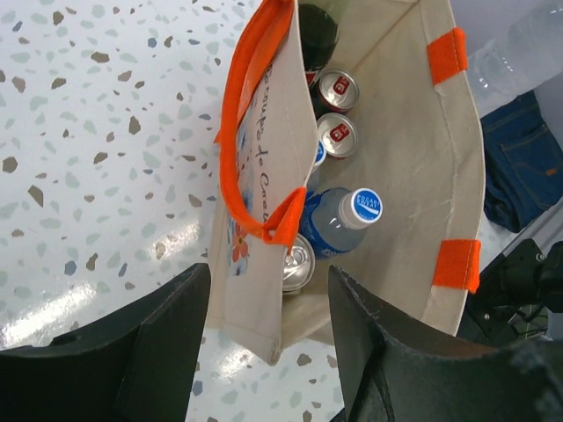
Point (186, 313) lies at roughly 11 centimeters from the camera.
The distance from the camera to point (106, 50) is 45 centimeters.
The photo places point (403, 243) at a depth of 32 centimeters.
